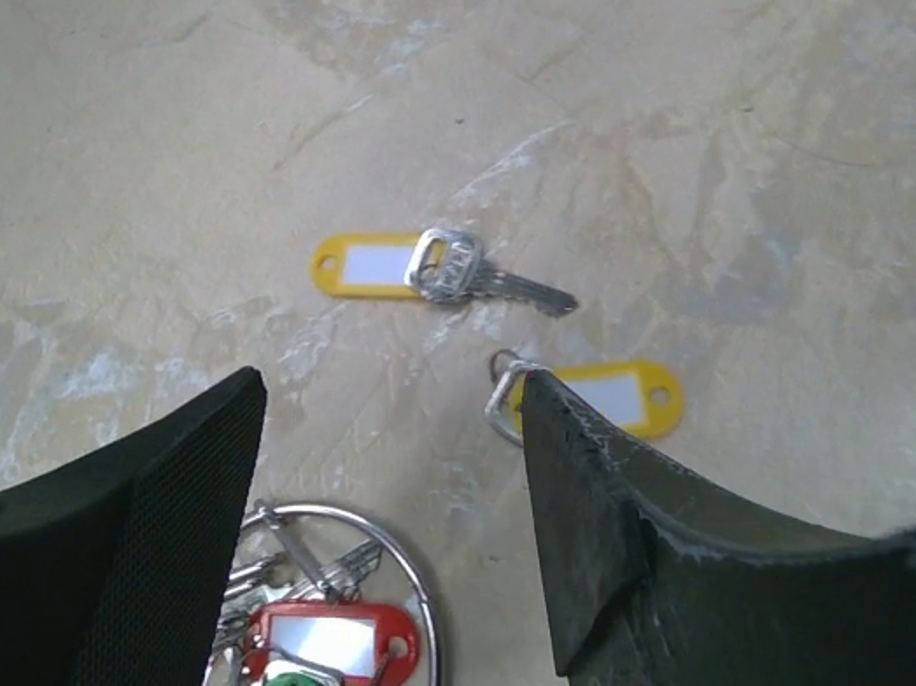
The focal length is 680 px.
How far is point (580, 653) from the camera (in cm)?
9.2
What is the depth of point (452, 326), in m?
0.215
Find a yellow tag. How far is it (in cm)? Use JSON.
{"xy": [354, 265], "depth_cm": 22.7}
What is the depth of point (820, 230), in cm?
20.5
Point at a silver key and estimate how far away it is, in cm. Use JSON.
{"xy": [463, 273], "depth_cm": 21.7}
